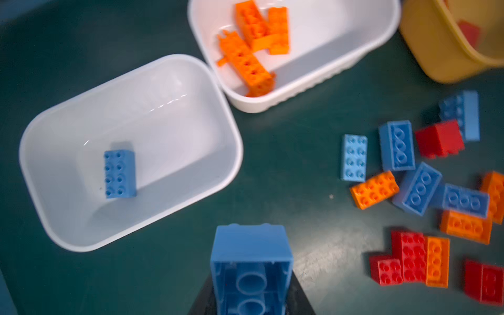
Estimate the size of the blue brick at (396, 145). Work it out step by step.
Real span ≈ 6.7 cm
Edge pixels: (394, 121), (399, 170)
Span in pixels = √((399 − 394)² + (170 − 121)²) = 49 px
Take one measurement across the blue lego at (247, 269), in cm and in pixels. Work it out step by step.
Real span ≈ 3.2 cm
Edge pixels: (210, 269), (292, 269)
Span in pixels = 292 − 210 = 82 px
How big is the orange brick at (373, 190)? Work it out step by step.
Real span ≈ 6.7 cm
Edge pixels: (354, 200), (394, 180)
Span in pixels = √((394 − 354)² + (200 − 180)²) = 45 px
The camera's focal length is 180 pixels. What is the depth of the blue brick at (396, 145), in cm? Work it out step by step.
Depth = focal length × real span / span in pixels = 180 × 6.7 / 49 = 24.6 cm
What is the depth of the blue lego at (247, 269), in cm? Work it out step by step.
Depth = focal length × real span / span in pixels = 180 × 3.2 / 82 = 7.0 cm
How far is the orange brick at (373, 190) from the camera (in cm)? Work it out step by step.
Depth = focal length × real span / span in pixels = 180 × 6.7 / 45 = 26.8 cm
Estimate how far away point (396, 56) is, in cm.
27.8
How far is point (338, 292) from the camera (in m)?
0.26
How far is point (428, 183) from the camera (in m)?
0.25
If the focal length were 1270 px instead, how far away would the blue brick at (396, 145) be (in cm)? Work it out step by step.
Depth = focal length × real span / span in pixels = 1270 × 6.7 / 49 = 173.7 cm
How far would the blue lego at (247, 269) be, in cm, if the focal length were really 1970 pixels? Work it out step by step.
Depth = focal length × real span / span in pixels = 1970 × 3.2 / 82 = 76.9 cm
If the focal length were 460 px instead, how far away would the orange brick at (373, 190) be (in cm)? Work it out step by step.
Depth = focal length × real span / span in pixels = 460 × 6.7 / 45 = 68.5 cm
